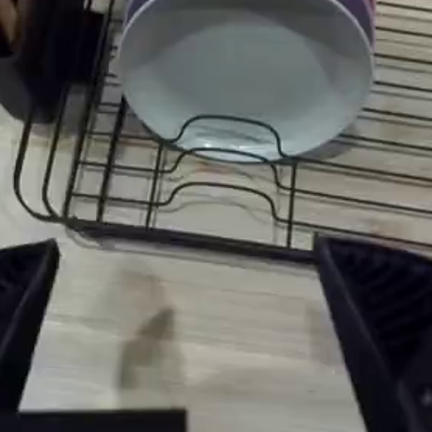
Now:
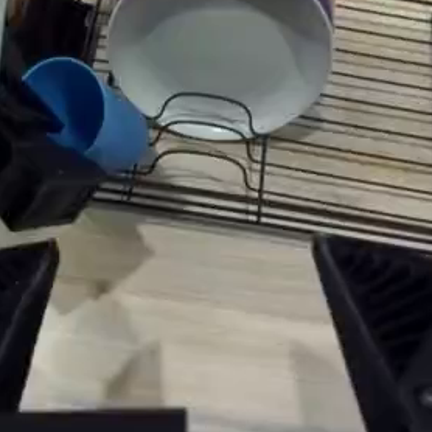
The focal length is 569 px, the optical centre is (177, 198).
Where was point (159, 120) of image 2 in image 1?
[177, 142]
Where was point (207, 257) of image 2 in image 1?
[232, 294]
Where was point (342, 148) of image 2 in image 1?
[382, 169]
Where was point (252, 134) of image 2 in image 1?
[280, 156]
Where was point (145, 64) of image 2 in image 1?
[161, 85]
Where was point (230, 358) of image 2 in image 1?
[257, 407]
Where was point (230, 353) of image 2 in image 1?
[257, 402]
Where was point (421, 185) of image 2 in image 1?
out of view
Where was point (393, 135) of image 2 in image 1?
out of view
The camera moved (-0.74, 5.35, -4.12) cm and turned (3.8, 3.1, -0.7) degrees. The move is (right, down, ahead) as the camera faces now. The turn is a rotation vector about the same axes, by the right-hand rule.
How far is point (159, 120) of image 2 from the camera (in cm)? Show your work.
Match in image 1: (177, 142)
Lens distortion: small
Corrected for the turn = (177, 142) rotated by (-3.8, -3.1, 0.7) degrees = (147, 180)
Parallax in y = 180 - 120 = 60 px
Pixels from centre = 180 - 198 = -18 px
Depth = (focal length * move down - pixels from centre * move ahead) / parallax = (569 * 5.35 - (-18) * (-4.12)) / 60 = (3044.15 - 74.16) / 60 = 2969.99 / 60 = 49.5 cm
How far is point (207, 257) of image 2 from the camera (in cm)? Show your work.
Match in image 1: (232, 294)
Lens distortion: small
Corrected for the turn = (232, 294) rotated by (-3.8, -3.1, 0.7) degrees = (200, 333)
Parallax in y = 333 - 257 = 76 px
Pixels from centre = 333 - 198 = 135 px
Depth = (focal length * move down - pixels from centre * move ahead) / parallax = (569 * 5.35 - 135 * (-4.12)) / 76 = (3044.15 - (-556.2)) / 76 = 3600.35 / 76 = 47.4 cm
